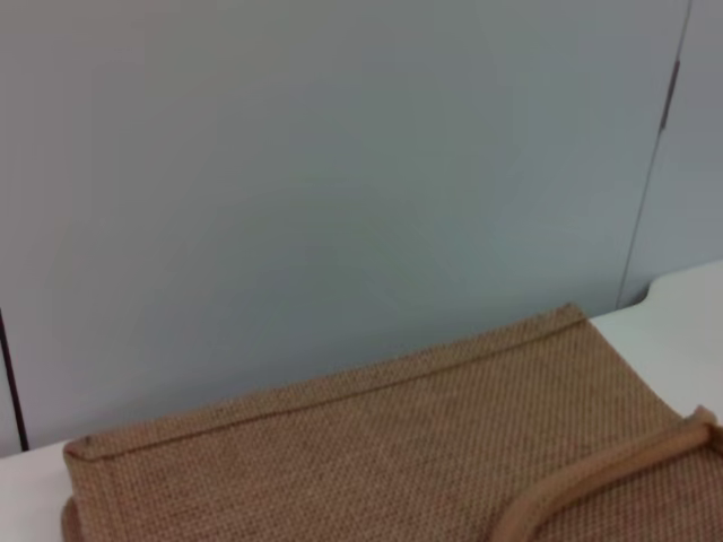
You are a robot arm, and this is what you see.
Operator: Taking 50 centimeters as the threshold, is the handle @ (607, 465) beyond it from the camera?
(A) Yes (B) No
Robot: B
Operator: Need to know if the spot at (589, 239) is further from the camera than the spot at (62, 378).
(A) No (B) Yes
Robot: B
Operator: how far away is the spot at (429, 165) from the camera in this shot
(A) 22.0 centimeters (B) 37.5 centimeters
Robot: B
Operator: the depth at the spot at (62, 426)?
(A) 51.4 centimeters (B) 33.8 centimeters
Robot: B
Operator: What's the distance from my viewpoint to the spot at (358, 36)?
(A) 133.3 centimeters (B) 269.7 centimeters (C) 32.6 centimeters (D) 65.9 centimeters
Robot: C
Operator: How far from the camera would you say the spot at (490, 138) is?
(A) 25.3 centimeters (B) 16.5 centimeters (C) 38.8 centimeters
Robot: C
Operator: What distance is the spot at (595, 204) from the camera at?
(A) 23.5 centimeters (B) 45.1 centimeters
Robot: B
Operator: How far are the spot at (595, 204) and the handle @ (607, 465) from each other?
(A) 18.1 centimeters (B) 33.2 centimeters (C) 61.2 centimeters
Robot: A
